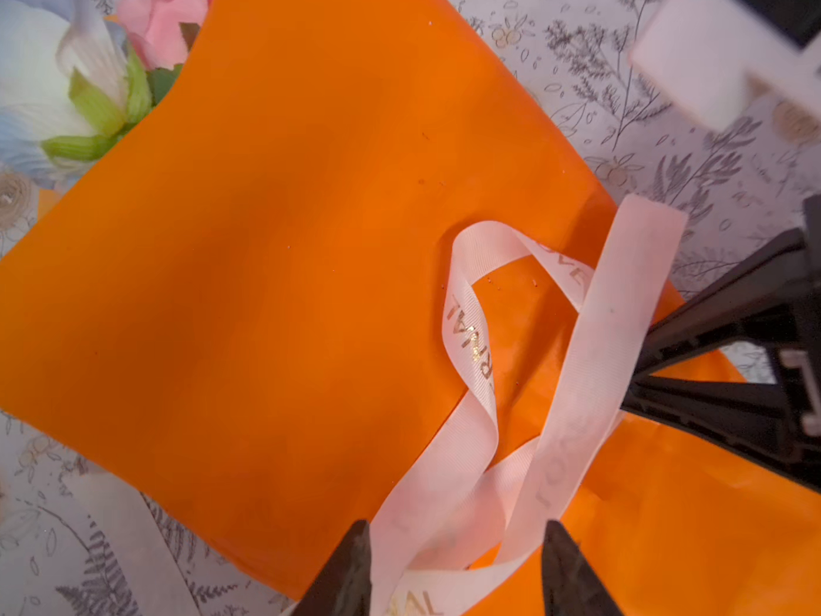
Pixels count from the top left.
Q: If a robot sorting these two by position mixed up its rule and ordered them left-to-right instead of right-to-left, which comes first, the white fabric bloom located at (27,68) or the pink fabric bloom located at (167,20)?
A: the white fabric bloom
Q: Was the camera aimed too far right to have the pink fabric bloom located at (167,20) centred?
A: yes
